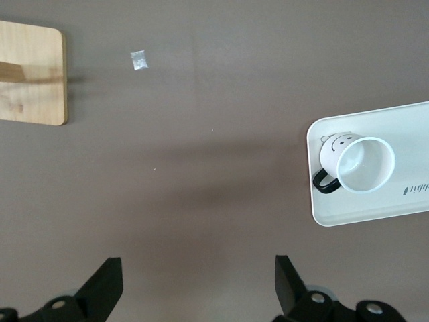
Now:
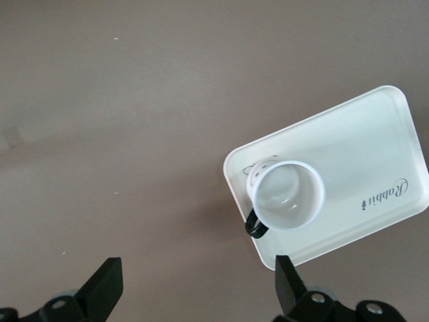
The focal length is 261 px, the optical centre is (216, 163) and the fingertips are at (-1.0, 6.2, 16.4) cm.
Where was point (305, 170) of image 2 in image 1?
[384, 148]
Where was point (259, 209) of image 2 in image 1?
[338, 170]
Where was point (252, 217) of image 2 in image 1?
[320, 175]
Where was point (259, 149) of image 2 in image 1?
[340, 124]
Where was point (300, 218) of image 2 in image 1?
[365, 185]
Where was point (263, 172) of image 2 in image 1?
[351, 141]
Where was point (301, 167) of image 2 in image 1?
[382, 145]
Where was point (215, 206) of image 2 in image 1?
[289, 161]
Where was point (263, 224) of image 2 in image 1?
[339, 182]
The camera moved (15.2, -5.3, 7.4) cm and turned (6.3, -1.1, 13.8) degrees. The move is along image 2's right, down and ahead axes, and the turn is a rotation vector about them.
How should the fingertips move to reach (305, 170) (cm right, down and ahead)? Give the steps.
Match in image 1: (384, 148)
Lens distortion: small
Without the rotation = (384, 148) rotated by (-6.3, 1.1, -13.8) degrees = (385, 136)
Disparity in x = 385 - 305 = 80 px
Pixels from centre = 385 - 216 = 169 px
Depth = (focal length * move right - pixels from centre * move ahead) / disparity = (261 * 15.2 - 169 * 7.4) / 80 = (3967.2 - 1250.6) / 80 = 2716.6 / 80 = 34.0 cm
Right of the camera: about 11.7 cm
Down from the camera: about 0.8 cm
From the fingertips = (right, down, depth) - fingertips = (11.7, 0.8, 34.0) - (-1.0, 6.2, 16.4) = (12.7, -5.4, 17.6) cm
Would the fingertips close on that exact spot? no
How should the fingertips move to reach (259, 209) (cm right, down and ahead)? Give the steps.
Match in image 1: (338, 170)
Lens distortion: small
Without the rotation = (338, 170) rotated by (-6.3, 1.1, -13.8) degrees = (346, 168)
Disparity in x = 346 - 259 = 87 px
Pixels from centre = 346 - 216 = 130 px
Depth = (focal length * move right - pixels from centre * move ahead) / disparity = (261 * 15.2 - 130 * 7.4) / 87 = (3967.2 - 962) / 87 = 3005.2 / 87 = 34.5 cm
Right of the camera = (x - centre x) * depth / focal length = (259 - 216) * 34.5 / 261 = 5.7 cm
Down from the camera = (y - centre y) * depth / focal length = (209 - 163) * 34.5 / 261 = 6.1 cm
From the fingertips = (right, down, depth) - fingertips = (5.7, 6.1, 34.5) - (-1.0, 6.2, 16.4) = (6.7, -0.1, 18.1) cm
Would the fingertips close on that exact spot? no
